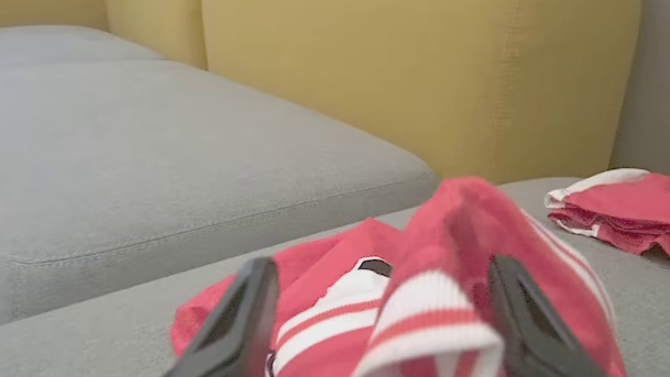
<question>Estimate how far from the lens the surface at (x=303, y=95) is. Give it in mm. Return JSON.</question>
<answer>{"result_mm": 1117}</answer>
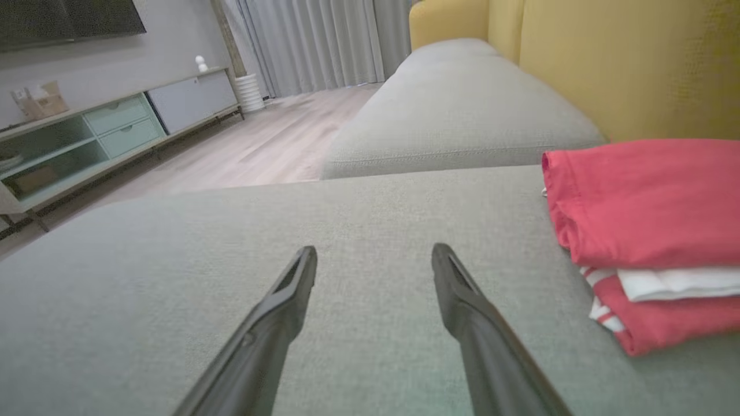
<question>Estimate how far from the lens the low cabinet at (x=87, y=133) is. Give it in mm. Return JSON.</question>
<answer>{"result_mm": 1641}</answer>
